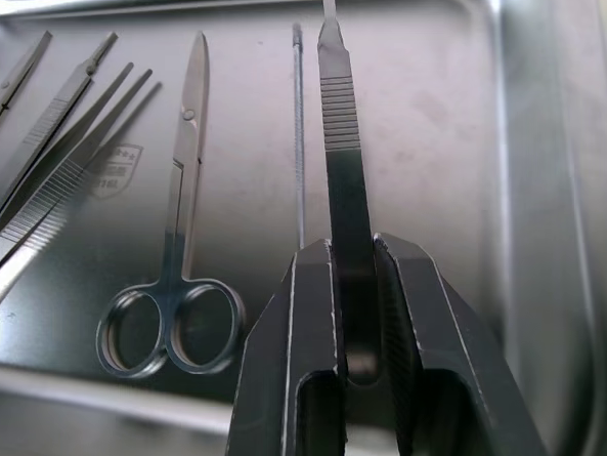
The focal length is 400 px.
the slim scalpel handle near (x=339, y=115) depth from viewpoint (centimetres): 11.0
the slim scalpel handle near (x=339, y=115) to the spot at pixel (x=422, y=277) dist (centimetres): 5.6
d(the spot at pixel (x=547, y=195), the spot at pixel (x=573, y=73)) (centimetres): 4.3
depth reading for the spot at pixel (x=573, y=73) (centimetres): 12.2
